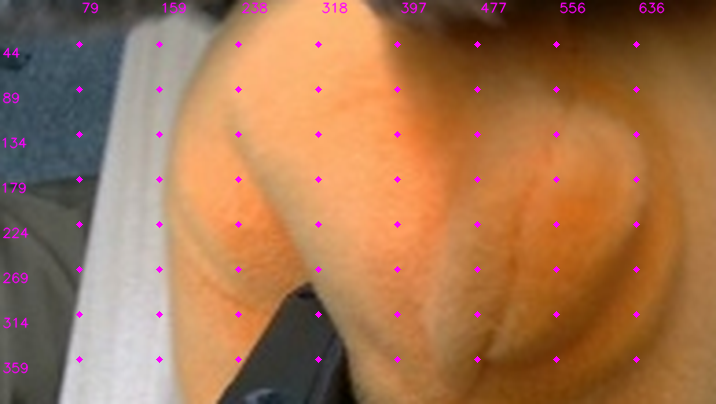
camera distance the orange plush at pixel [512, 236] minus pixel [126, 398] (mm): -127
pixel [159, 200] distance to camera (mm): 239
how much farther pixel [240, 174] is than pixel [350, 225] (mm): 33
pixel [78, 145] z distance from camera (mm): 1203
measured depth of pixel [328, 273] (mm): 79
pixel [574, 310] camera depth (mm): 71
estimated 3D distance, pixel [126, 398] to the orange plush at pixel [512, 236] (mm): 151
